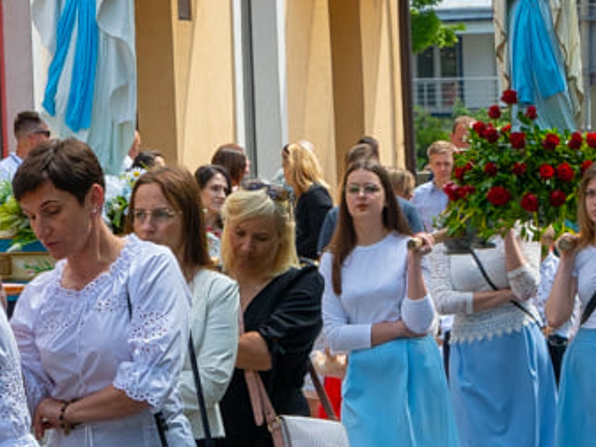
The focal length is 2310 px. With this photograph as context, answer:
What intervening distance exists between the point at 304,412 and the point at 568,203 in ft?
9.04

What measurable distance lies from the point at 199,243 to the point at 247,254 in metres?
0.67

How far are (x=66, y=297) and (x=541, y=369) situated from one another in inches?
208

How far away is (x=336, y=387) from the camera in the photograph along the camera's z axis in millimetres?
15477

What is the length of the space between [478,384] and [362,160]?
1606mm

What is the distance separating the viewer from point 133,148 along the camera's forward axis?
45.4ft

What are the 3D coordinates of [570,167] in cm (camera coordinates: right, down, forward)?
(120, -25, 1036)

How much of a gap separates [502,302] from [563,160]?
2.89ft

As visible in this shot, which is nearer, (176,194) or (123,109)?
(176,194)

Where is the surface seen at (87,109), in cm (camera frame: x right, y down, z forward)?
(-123, -67, 1347)

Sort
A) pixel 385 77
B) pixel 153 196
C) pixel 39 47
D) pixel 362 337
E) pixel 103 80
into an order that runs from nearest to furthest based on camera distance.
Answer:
pixel 153 196 < pixel 362 337 < pixel 103 80 < pixel 39 47 < pixel 385 77

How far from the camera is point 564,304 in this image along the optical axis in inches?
399

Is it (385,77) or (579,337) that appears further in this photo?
(385,77)

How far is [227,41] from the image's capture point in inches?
935

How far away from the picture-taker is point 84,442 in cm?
612

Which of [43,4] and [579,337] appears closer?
[579,337]

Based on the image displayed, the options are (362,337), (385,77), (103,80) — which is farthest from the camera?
(385,77)

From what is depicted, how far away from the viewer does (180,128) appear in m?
22.8

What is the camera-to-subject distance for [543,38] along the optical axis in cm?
1782

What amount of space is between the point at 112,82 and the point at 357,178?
13.1ft

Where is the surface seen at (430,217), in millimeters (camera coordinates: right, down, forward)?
(903, -41, 15961)

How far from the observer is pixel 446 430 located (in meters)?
9.98

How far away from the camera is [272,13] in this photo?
81.2 feet
